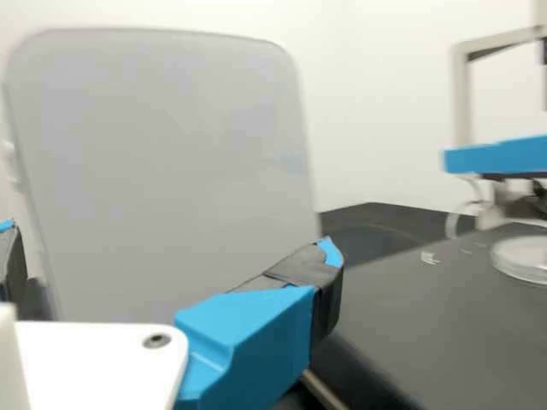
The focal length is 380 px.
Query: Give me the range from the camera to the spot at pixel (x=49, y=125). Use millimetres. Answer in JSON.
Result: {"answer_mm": 287}
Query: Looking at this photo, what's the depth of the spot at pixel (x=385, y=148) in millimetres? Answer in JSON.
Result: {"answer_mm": 1345}
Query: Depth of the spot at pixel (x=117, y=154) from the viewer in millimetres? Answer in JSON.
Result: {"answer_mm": 316}
